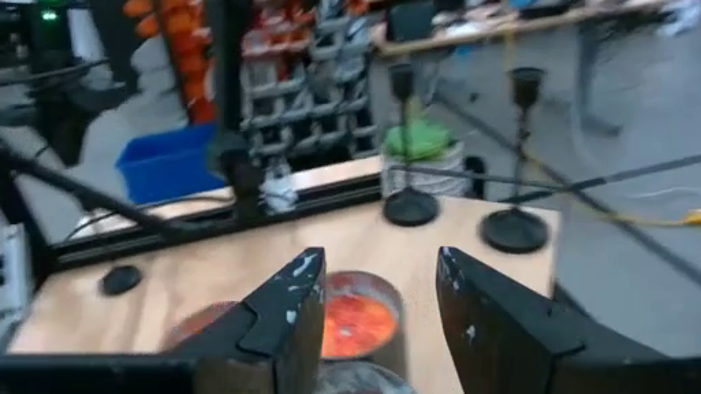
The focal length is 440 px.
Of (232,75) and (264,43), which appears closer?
(232,75)

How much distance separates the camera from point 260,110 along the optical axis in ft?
8.046

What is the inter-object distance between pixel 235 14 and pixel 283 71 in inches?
72.09

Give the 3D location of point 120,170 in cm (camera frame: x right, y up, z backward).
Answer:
(-125.5, 14.5, -235.0)

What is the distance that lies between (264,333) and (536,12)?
111.25 inches

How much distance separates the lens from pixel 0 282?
74.7cm

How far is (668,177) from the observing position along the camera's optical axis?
2378 millimetres

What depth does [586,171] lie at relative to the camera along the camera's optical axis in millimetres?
2529

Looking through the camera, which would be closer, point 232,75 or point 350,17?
point 232,75

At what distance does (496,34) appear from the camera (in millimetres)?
2321

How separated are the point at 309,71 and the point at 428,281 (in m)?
2.178

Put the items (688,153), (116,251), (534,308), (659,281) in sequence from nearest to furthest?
(534,308) → (116,251) → (659,281) → (688,153)

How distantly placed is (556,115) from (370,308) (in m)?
3.364

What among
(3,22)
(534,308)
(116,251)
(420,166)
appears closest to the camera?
(534,308)

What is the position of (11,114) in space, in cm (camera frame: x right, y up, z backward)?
(-38.4, 9.4, -48.0)

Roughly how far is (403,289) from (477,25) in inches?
92.69

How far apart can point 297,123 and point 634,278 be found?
70.40 inches

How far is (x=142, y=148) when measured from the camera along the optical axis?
2.647 m

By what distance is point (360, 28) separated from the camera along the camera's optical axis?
2.336 metres

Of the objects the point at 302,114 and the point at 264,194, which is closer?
the point at 264,194

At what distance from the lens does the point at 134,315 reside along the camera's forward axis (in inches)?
25.25

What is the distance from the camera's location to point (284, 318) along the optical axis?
6.8cm

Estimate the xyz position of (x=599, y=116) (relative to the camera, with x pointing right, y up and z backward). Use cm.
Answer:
(173.0, 55.7, -309.9)
